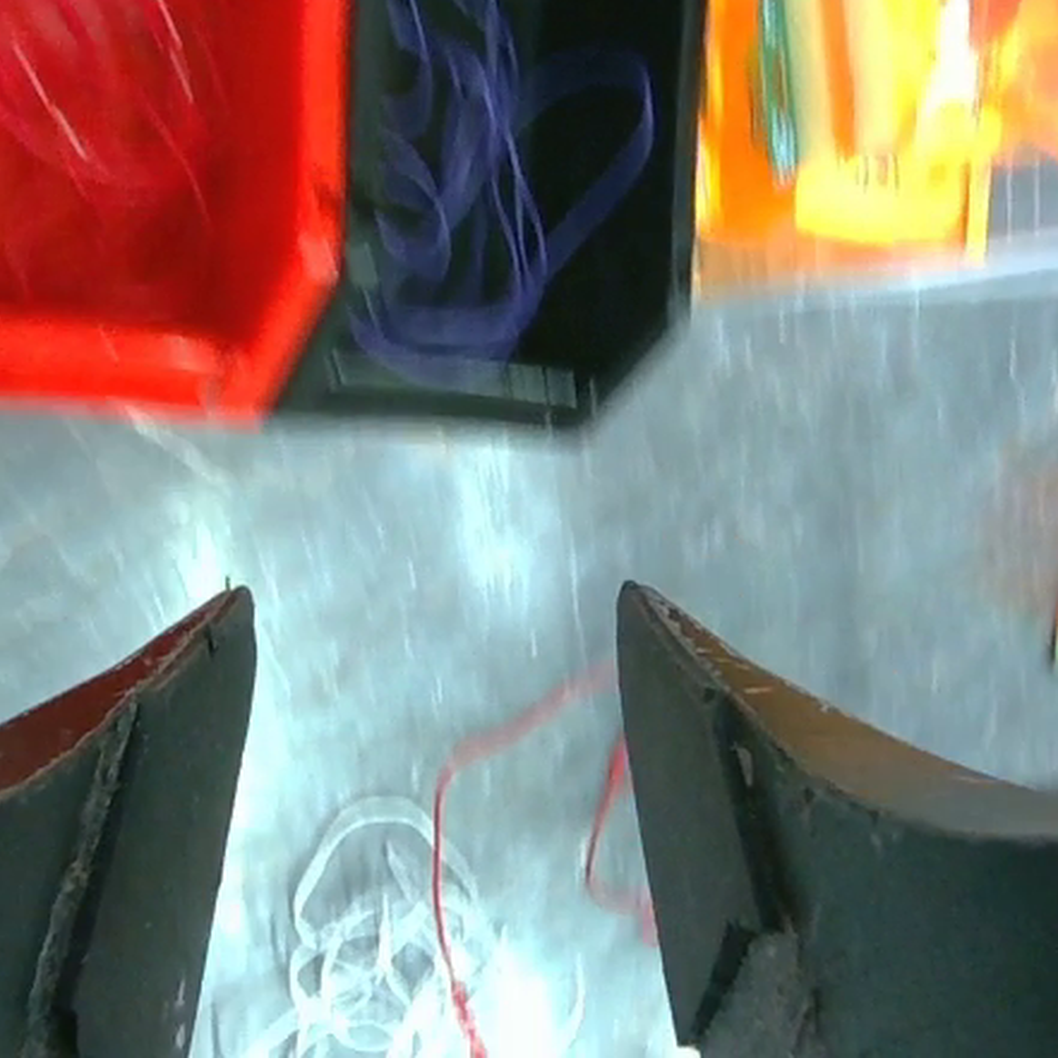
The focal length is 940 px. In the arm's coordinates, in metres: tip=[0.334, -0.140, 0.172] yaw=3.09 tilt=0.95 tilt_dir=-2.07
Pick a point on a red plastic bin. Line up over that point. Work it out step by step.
Red plastic bin: at (44, 133)
Going straight down, the gripper lands at: (162, 529)
Gap right in the picture ≈ -0.033 m
Gap up in the picture ≈ 0.113 m
Picture right, in the arm's axes = (cos(yaw), sin(yaw)) = (cos(3.09), sin(3.09)) = (-0.999, 0.052)
Picture up, in the arm's axes = (-sin(yaw), cos(yaw)) = (-0.052, -0.999)
Move = gap right × picture right + gap up × picture up = -0.033 × (-0.999, 0.052) + 0.113 × (-0.052, -0.999) = (0.027, -0.115) m
Target = tip + move = (0.334, -0.140) + (0.027, -0.115) = (0.361, -0.255) m
Length of the move = √(0.027² + (-0.115)²) = 0.118 m
Lined up to begin with (within 0.02 m)? 0.118 ≥ 0.02, so no
